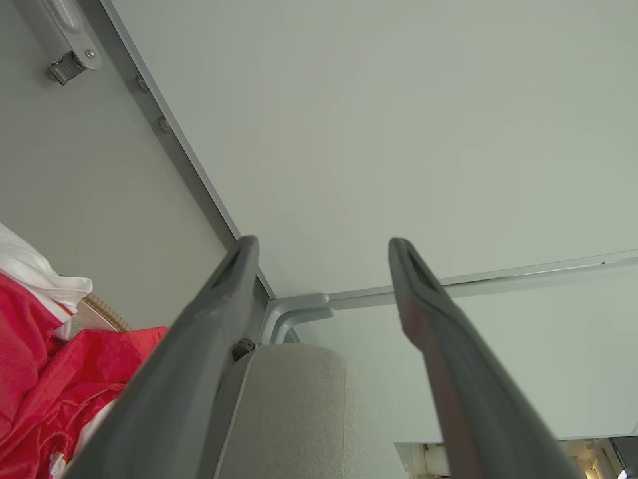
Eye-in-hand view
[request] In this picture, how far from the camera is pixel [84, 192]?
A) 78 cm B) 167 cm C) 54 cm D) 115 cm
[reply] C
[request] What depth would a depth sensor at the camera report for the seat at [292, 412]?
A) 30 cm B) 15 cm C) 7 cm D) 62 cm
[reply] D
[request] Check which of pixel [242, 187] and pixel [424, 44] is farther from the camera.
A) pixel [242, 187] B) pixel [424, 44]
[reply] A
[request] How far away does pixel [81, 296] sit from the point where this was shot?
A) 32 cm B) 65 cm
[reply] A
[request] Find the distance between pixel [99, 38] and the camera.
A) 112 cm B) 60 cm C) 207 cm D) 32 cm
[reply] B
